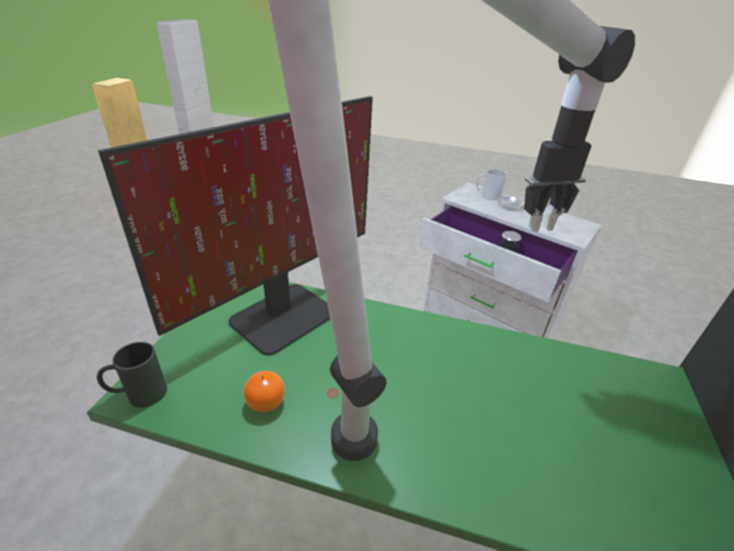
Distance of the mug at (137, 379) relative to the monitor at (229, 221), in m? approximately 0.329 metres
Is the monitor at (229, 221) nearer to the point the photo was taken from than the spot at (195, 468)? yep
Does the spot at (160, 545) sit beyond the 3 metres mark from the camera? nope
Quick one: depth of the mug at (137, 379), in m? approximately 0.757 metres
